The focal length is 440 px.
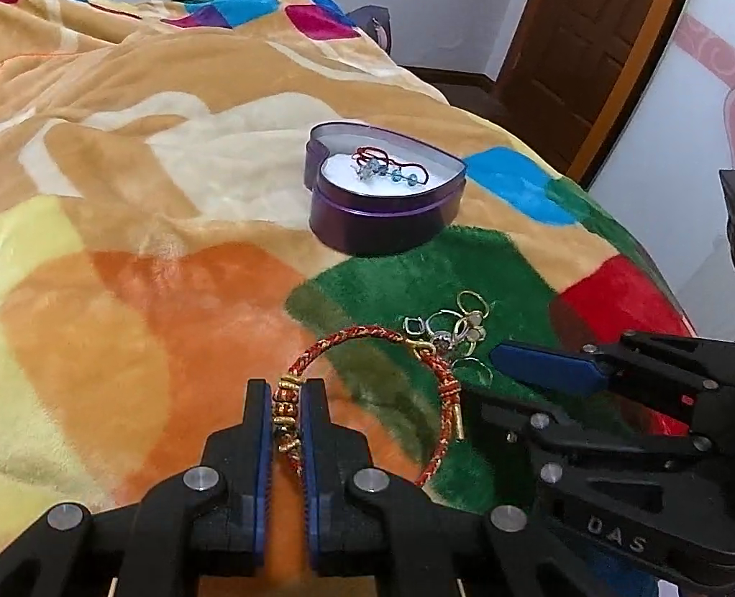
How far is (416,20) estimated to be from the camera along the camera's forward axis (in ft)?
5.479

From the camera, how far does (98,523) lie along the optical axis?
0.201 ft

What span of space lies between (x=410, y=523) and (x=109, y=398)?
0.096 meters

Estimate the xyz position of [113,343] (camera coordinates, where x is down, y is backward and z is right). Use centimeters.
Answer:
(1.5, -12.4, -8.0)

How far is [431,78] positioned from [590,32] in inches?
33.21

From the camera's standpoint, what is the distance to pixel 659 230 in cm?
103.5

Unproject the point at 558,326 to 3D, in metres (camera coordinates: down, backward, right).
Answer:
(0.016, -0.232, 0.108)

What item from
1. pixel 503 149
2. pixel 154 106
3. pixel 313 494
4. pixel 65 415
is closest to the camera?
pixel 313 494

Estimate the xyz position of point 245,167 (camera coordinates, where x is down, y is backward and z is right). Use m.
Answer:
(-0.083, -0.264, -0.076)

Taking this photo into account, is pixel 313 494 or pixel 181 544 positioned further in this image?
pixel 313 494

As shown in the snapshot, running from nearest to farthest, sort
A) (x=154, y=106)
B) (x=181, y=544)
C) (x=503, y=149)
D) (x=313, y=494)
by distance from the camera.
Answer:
(x=181, y=544), (x=313, y=494), (x=154, y=106), (x=503, y=149)

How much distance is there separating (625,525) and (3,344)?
18.9 centimetres

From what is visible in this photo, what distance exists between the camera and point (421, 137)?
1.130 feet

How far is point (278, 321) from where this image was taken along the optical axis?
17.0 cm

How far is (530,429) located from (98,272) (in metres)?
0.172

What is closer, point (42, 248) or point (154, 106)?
point (42, 248)

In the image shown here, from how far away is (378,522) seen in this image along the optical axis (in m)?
0.073

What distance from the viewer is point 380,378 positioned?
7.15 inches

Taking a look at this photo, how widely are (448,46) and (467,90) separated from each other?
279 millimetres

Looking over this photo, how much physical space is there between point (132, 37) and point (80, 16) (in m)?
0.135

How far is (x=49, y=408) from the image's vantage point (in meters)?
0.104

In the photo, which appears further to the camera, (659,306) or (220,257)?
(659,306)

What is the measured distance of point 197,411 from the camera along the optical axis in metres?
0.125
